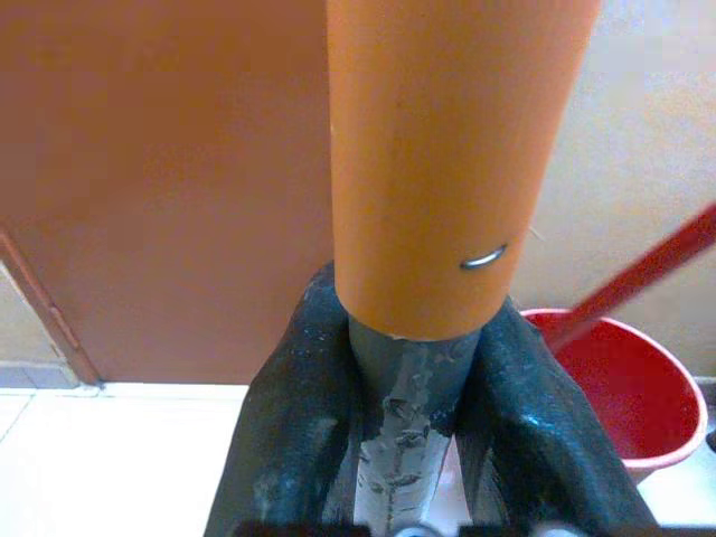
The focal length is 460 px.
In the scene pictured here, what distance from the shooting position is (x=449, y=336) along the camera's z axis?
6.0 centimetres

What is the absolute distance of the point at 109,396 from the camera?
3.189ft

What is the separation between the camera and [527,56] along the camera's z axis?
0.154ft

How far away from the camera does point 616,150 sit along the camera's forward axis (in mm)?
658

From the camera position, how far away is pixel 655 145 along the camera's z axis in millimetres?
653

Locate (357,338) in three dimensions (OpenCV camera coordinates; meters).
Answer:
(-0.001, 0.010, 0.066)

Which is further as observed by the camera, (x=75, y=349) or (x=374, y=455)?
(x=75, y=349)

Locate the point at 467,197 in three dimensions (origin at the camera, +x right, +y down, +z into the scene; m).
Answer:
(0.013, -0.009, 0.056)

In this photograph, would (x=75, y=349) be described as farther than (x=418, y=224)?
Yes

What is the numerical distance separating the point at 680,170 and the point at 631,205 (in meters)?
0.080

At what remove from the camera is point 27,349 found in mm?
980

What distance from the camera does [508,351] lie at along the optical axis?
0.066m

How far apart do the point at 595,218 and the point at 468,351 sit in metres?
0.781

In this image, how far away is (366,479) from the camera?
90mm

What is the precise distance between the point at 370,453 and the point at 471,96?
6.3cm

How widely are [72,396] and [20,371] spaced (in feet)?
0.475

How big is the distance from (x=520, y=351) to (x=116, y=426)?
1.056 m

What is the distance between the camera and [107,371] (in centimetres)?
102.7

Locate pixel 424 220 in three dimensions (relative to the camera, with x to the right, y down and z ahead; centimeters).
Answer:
(0.8, -0.6, 5.7)

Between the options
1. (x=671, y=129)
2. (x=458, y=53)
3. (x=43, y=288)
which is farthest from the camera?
(x=43, y=288)

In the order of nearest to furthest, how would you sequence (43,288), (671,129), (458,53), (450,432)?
1. (458,53)
2. (450,432)
3. (671,129)
4. (43,288)

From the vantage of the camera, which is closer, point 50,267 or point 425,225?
point 425,225
